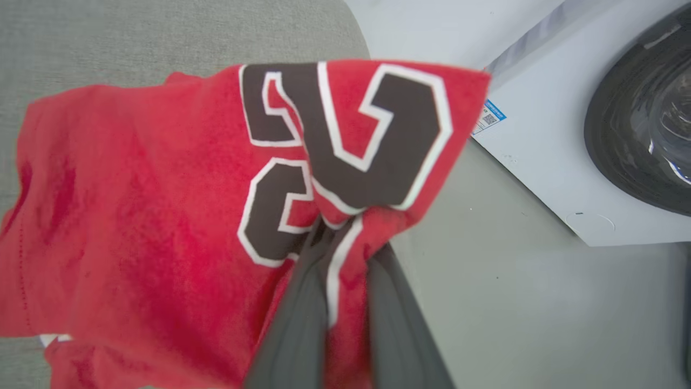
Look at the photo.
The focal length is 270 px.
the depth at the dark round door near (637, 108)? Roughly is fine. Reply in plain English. The depth is 0.47 meters.
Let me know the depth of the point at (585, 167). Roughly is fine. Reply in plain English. The camera is 0.65 meters from the point at (585, 167).
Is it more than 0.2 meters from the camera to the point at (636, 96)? yep
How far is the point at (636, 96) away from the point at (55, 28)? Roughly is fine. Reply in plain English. approx 0.79 meters
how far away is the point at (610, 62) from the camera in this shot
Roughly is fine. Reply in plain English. 0.50 meters from the camera.
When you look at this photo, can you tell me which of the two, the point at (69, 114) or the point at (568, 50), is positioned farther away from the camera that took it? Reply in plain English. The point at (568, 50).
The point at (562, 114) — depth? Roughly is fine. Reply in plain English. That's 0.65 meters.
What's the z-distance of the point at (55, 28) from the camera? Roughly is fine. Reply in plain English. About 0.16 meters from the camera.
